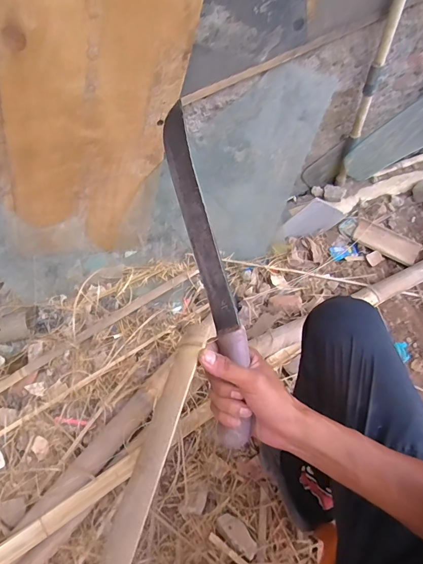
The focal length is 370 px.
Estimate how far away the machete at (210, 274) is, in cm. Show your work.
Opposite edges: (176, 101), (246, 445)
Real size ≈ 41.3 cm
Apparent size = √((246 − 176)² + (445 − 101)²) = 351 px
Depth = focal length × real size / apparent size = 370 × 41.3 / 351 = 43.5 cm
